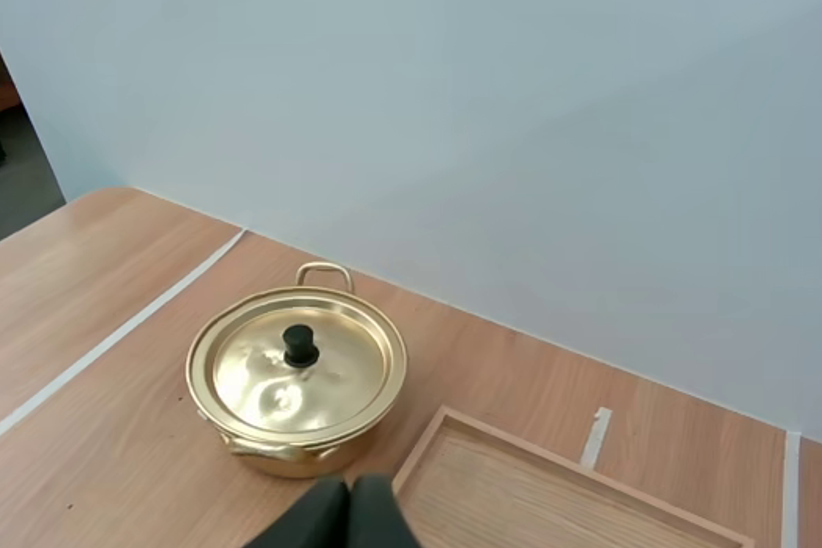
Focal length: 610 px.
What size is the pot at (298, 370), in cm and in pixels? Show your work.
Real span: about 16.5 cm
Edge pixels: (242, 301), (362, 450)
Span in pixels = sqrt((362 - 242)^2 + (450 - 301)^2) = 191 px
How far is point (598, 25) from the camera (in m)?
0.42
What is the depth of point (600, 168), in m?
0.48
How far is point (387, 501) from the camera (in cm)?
10.7
